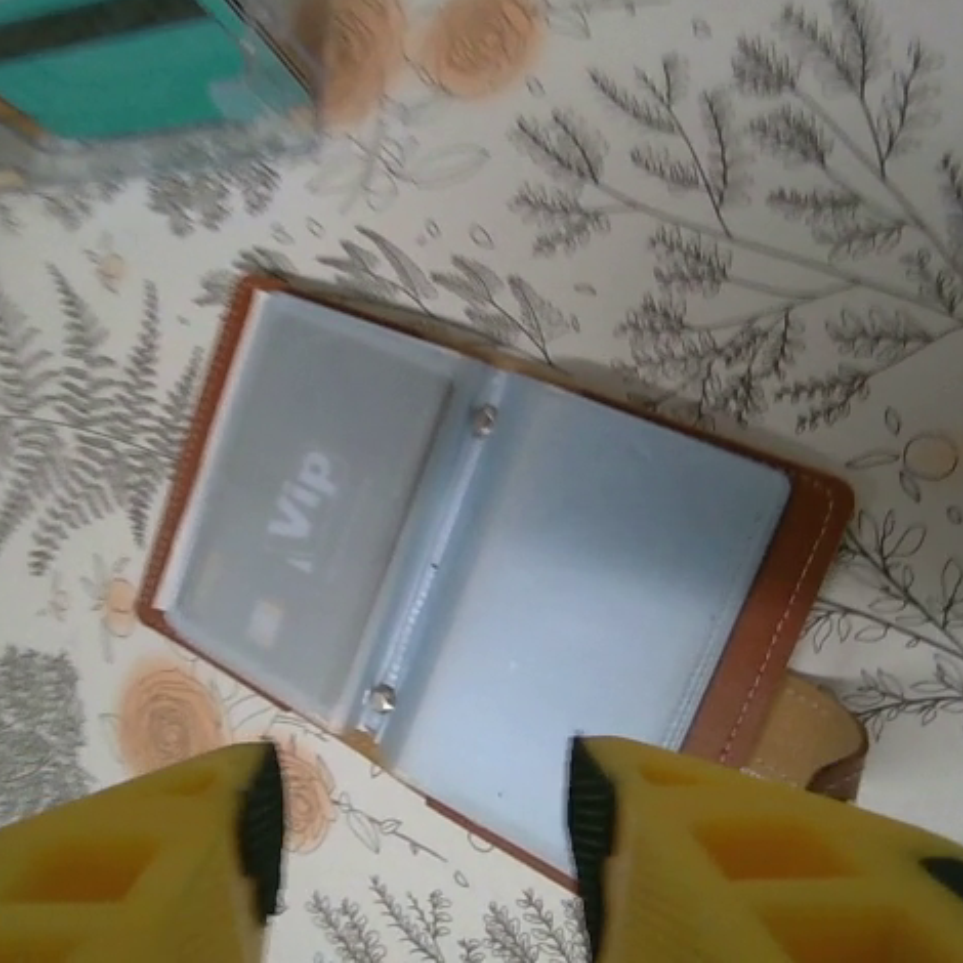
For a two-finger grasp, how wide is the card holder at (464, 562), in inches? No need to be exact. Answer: ~4 inches
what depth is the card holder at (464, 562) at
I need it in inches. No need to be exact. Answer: ~7 inches
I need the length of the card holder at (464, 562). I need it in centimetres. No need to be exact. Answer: ~16 centimetres
